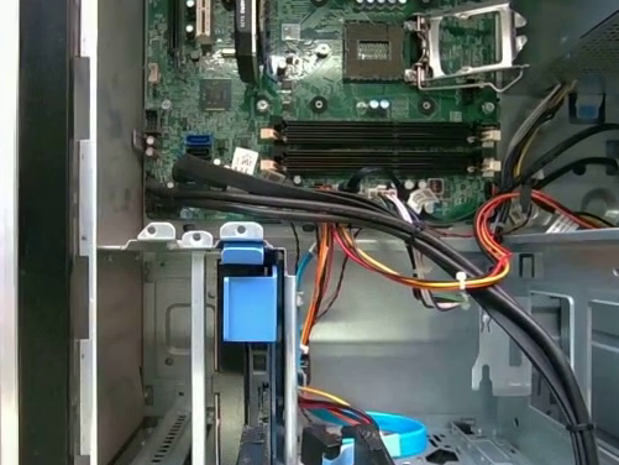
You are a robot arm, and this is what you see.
lens-to-bare bay floor @ (382, 365) distance ... 0.35 meters
the disk @ (272, 396) camera depth ... 0.20 meters
lens-to-point at (433, 152) distance ... 0.34 meters
depth of the point at (185, 165) ... 0.28 meters
